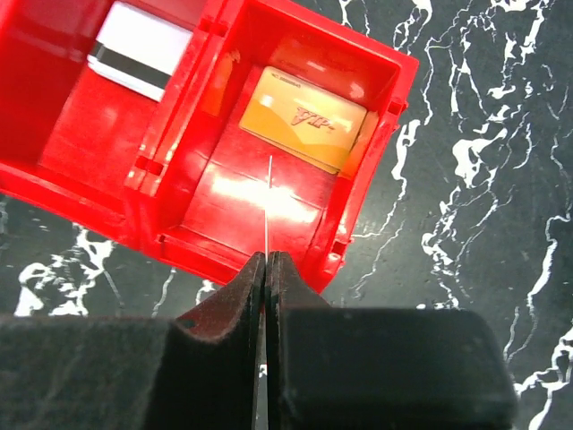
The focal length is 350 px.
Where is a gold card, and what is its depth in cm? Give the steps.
Position in the image: (299, 116)
Opposite edges: (288, 151), (317, 87)
Apparent size = √((317 − 288)² + (151 − 87)²) = 70 px
Real size ≈ 5.6 cm
Distance from the camera = focal length × real size / apparent size = 350 × 5.6 / 70 = 28.0 cm
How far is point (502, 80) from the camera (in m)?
0.29
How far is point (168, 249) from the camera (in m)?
0.23
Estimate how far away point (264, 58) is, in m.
0.27
